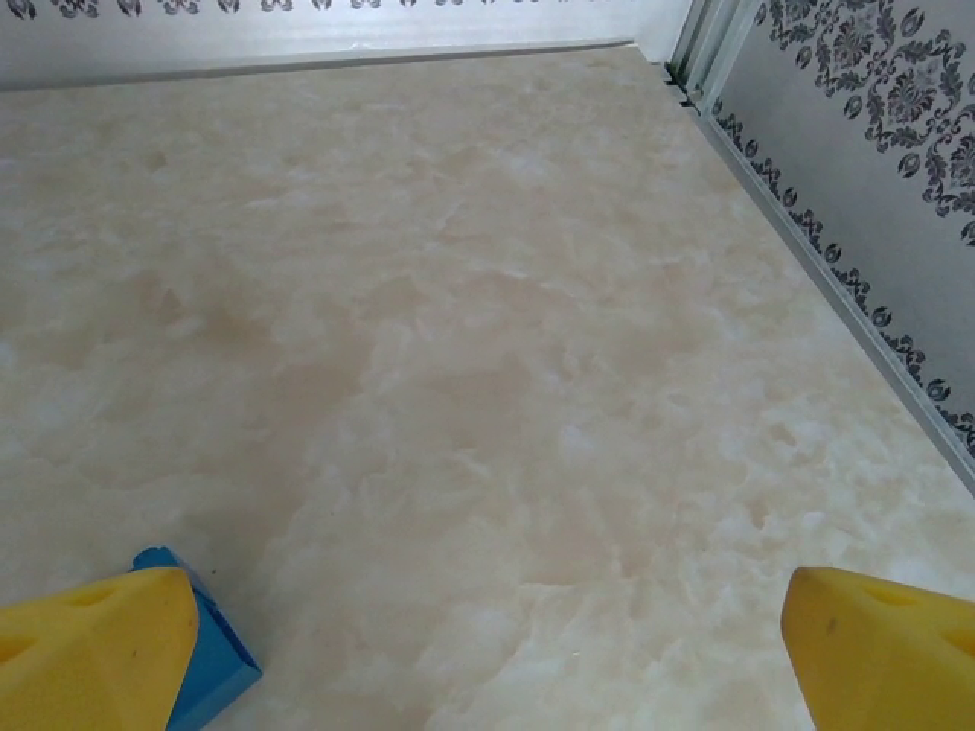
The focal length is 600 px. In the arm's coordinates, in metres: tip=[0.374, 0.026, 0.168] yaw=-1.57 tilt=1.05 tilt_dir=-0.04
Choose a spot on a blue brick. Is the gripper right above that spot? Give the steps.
Blue brick: pixel (214, 655)
Spot straight below the gripper: (455, 702)
Offset right in the image ≈ -0.084 m
Offset up in the image ≈ 0.011 m
Image right, in the arm's axes = (cos(yaw), sin(yaw)) = (cos(-1.57), sin(-1.57)) = (0.001, -1.000)
Image up, in the arm's axes = (-sin(yaw), cos(yaw)) = (1.000, 0.001)
Move = offset right × image right + offset up × image up = -0.084 × (0.001, -1.000) + 0.011 × (1.000, 0.001) = (0.011, 0.084) m
Goal = tip + move = (0.374, 0.026) + (0.011, 0.084) = (0.385, 0.110) m
Length of the move = √(0.011² + 0.084²) = 0.085 m
Lined up (within 0.02 m)? 0.085 ≥ 0.02, so no
